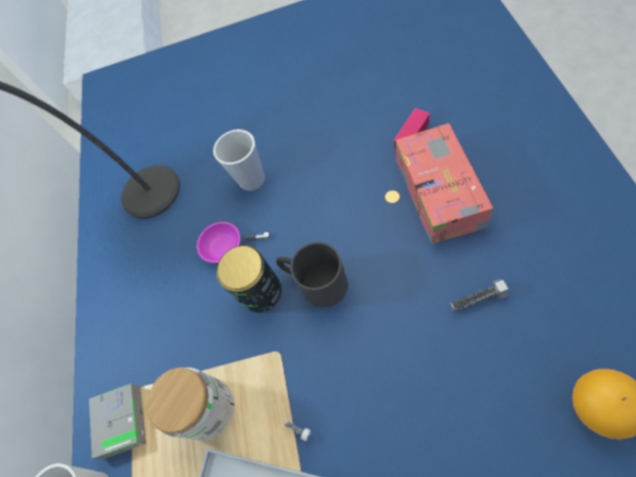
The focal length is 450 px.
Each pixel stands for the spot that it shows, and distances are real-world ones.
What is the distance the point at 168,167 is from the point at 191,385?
47.5 cm

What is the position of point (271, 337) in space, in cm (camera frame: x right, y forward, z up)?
(-7.5, 71.6, -15.7)

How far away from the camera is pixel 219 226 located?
0.808 m

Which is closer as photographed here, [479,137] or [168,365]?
[168,365]

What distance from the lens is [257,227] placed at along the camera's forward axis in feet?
2.664

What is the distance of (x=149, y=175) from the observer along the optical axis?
0.891 meters

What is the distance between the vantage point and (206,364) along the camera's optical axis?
71.5 cm

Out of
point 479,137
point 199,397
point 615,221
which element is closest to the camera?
point 199,397

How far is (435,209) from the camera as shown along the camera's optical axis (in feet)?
2.274

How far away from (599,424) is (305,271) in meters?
0.441

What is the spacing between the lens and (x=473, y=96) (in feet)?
2.809

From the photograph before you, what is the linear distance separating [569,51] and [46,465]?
2155mm

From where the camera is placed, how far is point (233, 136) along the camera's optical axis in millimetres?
799

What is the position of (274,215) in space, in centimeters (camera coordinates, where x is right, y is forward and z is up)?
(-8.0, 81.8, 4.3)

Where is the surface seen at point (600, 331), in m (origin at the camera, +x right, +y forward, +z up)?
(0.396, 0.632, -0.131)

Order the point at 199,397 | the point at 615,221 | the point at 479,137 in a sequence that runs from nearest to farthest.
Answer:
the point at 199,397 → the point at 615,221 → the point at 479,137

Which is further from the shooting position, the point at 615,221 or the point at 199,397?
the point at 615,221

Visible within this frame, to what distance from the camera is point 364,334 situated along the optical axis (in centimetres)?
69.1

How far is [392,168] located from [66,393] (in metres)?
0.843

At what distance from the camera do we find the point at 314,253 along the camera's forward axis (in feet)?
2.329

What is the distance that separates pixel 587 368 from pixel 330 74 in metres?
0.709

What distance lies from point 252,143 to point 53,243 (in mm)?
626

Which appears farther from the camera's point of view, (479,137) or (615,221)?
(479,137)
